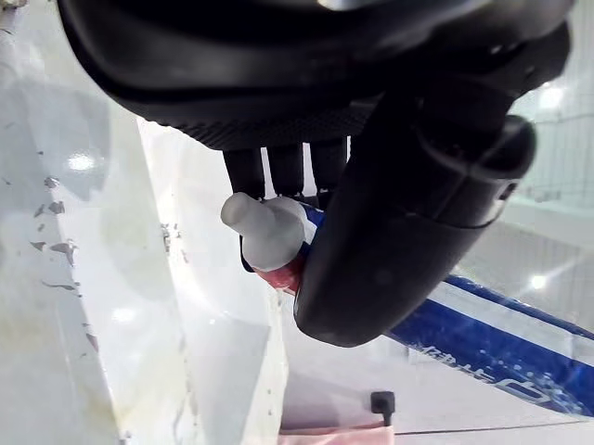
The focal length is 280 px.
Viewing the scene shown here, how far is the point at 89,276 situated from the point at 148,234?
4.7 cm

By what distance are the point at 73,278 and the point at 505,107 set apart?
175 millimetres

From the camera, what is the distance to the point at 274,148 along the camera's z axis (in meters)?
0.120

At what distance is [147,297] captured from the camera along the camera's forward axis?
18.0 centimetres

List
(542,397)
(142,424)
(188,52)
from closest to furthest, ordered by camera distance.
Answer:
(188,52) < (542,397) < (142,424)

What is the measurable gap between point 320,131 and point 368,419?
83.4cm

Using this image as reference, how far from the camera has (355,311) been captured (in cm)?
6.4

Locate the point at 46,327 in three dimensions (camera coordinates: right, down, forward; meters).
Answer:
(-0.126, 0.044, 0.135)

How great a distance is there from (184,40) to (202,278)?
1.726 feet

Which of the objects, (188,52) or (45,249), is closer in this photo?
(188,52)

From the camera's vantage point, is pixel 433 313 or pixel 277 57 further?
pixel 433 313

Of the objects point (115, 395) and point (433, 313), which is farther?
point (115, 395)

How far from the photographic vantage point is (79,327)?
13.9cm

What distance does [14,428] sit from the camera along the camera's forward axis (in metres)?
0.147

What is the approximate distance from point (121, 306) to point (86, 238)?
0.139 ft

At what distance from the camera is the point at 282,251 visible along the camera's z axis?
88mm

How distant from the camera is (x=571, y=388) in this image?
2.77 inches

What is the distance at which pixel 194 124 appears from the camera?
0.211 ft

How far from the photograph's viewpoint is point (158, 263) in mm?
194

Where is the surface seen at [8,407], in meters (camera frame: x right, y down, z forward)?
(-0.158, 0.090, 0.145)

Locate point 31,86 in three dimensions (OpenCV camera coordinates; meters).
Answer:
(-0.118, -0.064, 0.118)

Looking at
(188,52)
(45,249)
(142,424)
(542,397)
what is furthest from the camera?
(142,424)

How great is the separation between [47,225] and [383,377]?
2.424ft
